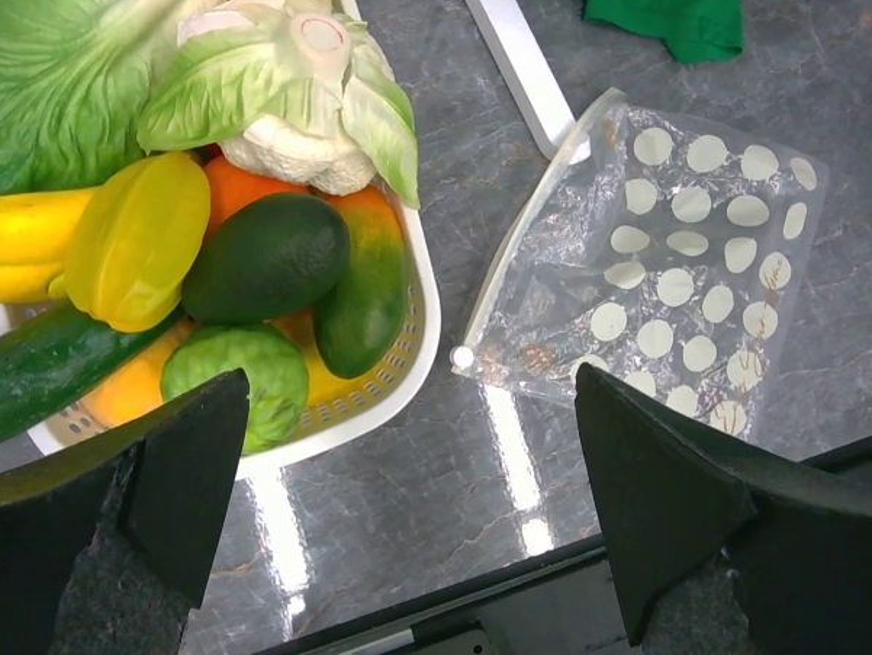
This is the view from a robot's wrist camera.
Q1. Is the dark green round fruit at (277, 256) still farther away than 18 cm along the line the tool tip is pointing?
A1. nope

Q2. How far is the dark green round fruit at (277, 256) laterally from where the fingertips are? (in centimeters)
A2. 6.3 cm left

